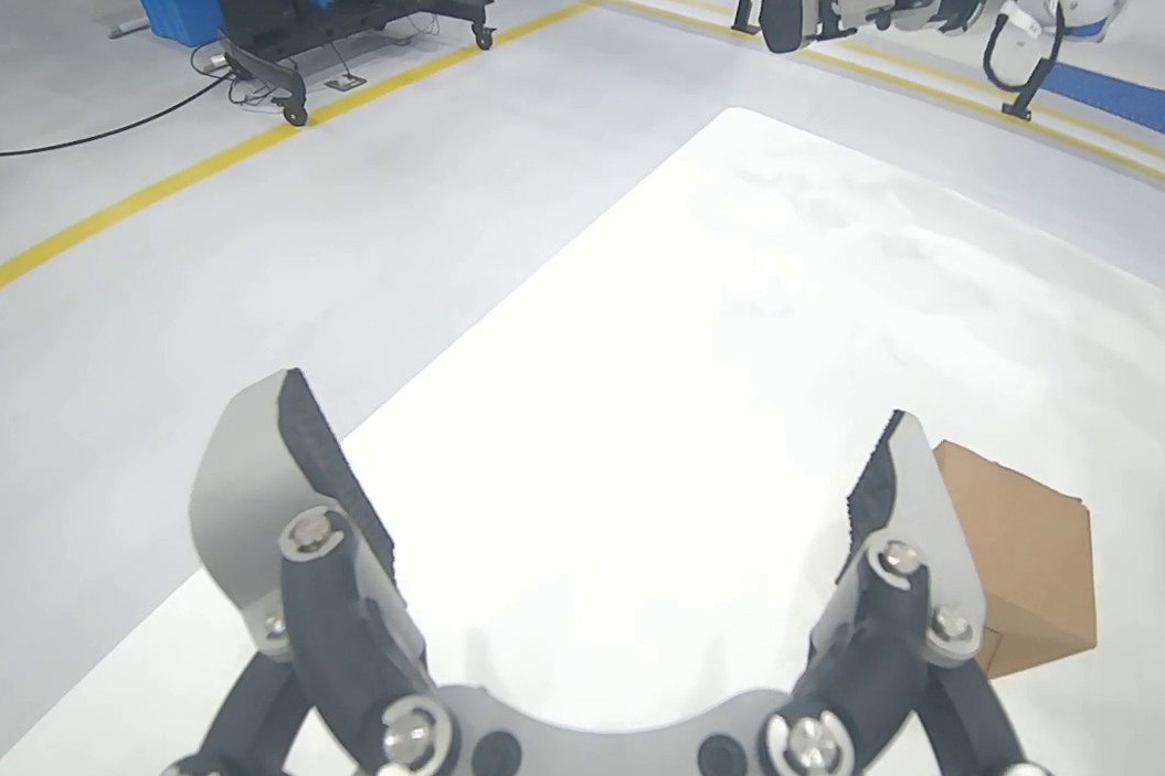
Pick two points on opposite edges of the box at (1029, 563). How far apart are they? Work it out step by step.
Physical size ≈ 9.3 cm
Endpoints: (1008, 468), (1051, 660)
Apparent size = √((1051 − 1008)² + (660 − 468)²) = 197 px
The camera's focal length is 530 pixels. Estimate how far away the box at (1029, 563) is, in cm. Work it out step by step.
Distance = focal length × physical size ÷ apparent size = 530 × 9.3 ÷ 197 = 25.0 cm
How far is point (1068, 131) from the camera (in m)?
2.351
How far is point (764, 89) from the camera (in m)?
2.303
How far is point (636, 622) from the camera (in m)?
0.279
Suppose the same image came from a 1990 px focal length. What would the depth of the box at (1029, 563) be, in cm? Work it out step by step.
Distance = focal length × physical size ÷ apparent size = 1990 × 9.3 ÷ 197 = 93.9 cm
